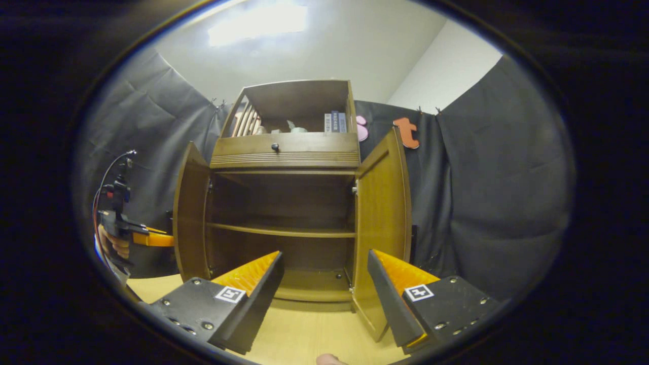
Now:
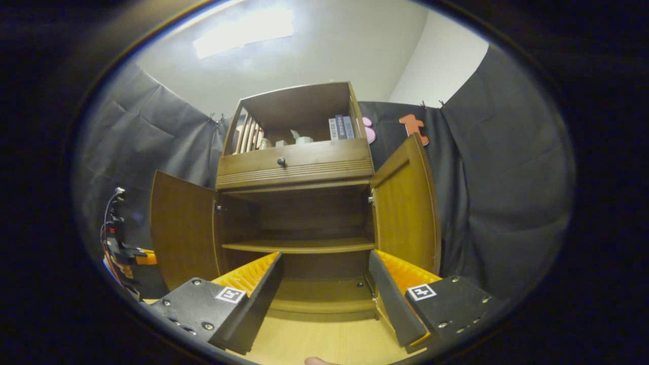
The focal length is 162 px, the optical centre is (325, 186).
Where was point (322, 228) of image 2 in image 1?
[306, 217]
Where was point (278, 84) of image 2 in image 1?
[281, 77]
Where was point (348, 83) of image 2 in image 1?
[347, 82]
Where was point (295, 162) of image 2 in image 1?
[287, 149]
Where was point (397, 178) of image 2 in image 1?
[378, 167]
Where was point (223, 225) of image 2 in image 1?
[213, 204]
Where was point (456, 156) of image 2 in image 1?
[445, 163]
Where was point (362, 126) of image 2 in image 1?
[354, 123]
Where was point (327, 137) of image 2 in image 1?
[321, 129]
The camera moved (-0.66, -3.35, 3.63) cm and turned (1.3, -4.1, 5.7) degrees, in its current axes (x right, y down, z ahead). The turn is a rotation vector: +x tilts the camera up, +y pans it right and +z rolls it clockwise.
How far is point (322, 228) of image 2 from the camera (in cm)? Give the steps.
Same point in image 1: (306, 217)
Lens distortion: too large to triangulate
Estimated depth: about 81.5 cm
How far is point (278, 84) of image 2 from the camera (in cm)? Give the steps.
Same point in image 1: (281, 77)
Lens distortion: too large to triangulate
Estimated depth: about 178.3 cm
